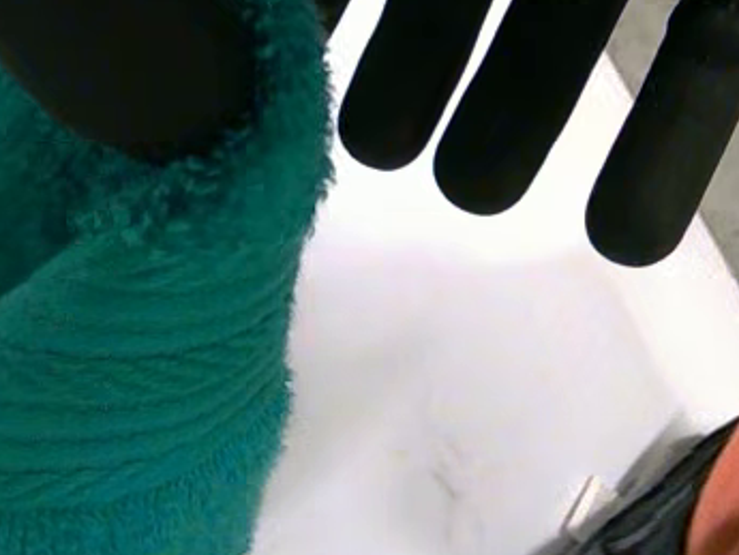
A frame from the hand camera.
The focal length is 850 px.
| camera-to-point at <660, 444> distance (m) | 0.48 |
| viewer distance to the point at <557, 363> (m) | 0.45 |
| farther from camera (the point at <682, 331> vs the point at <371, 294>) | point at <682, 331> |
